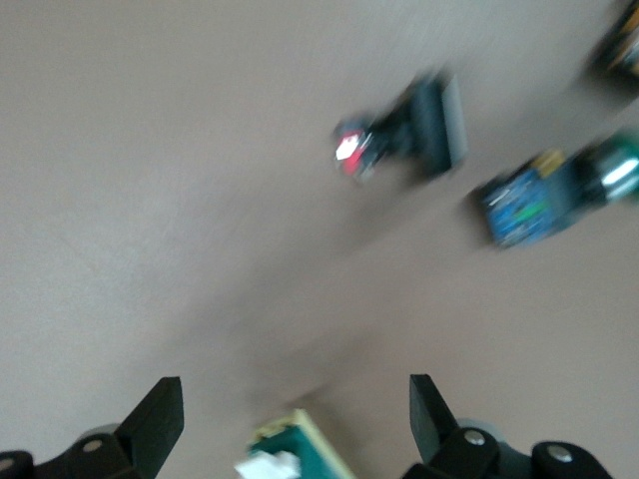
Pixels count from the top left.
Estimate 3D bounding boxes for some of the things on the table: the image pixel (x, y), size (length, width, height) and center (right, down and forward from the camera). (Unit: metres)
black toy figure: [425, 124]; [0.072, 0.046, 0.033]; [0.043, -0.057, 0.203] m

